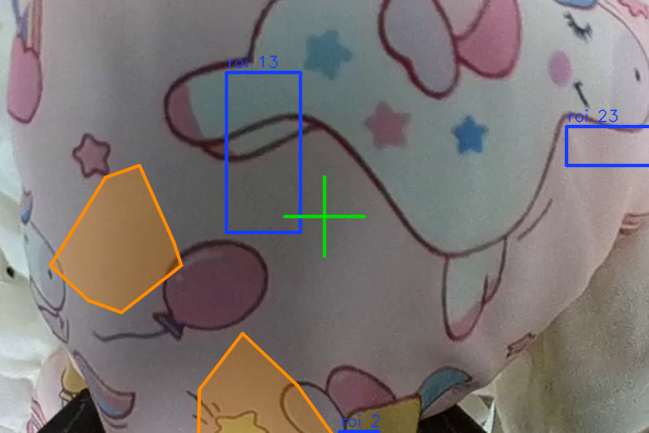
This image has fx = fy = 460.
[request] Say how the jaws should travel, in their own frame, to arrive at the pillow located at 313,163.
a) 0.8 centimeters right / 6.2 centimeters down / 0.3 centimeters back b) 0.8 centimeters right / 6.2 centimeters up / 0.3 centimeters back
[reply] b) 0.8 centimeters right / 6.2 centimeters up / 0.3 centimeters back
